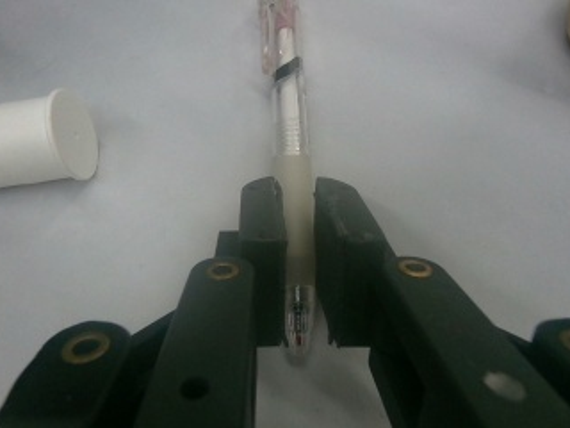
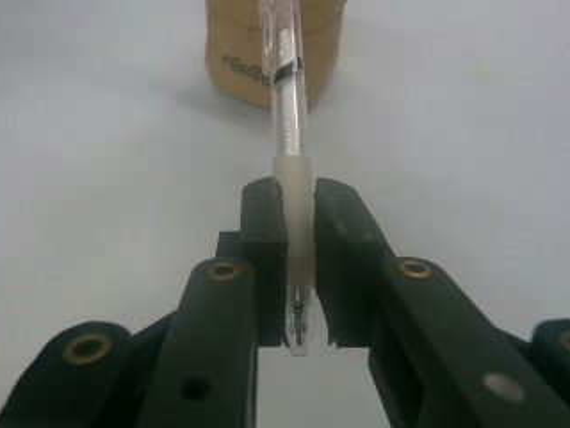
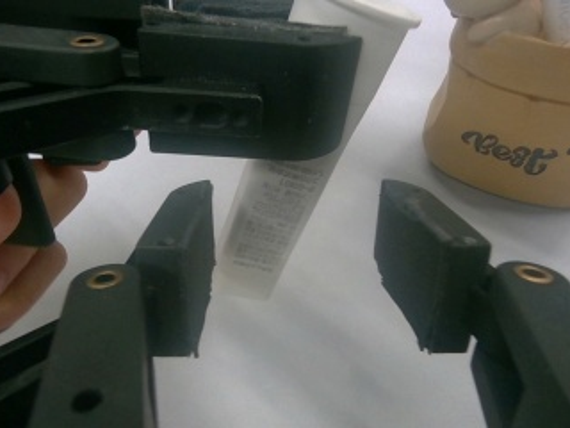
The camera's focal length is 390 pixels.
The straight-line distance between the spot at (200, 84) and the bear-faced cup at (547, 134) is 13 centimeters.
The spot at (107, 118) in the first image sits 13 centimeters from the camera.
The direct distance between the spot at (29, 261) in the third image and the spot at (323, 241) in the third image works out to 12 centimeters.
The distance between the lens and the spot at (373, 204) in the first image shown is 12 centimeters.
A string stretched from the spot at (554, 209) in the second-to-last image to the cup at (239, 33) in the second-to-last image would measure 19 centimeters.
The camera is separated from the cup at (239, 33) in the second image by 20 centimeters.
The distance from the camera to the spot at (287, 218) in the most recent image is 9 centimeters.
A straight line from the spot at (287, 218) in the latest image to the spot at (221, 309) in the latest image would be 10 centimeters long.
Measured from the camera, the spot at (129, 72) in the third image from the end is 14 centimeters away.
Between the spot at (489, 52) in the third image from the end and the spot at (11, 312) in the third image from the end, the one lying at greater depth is the spot at (489, 52) in the third image from the end.
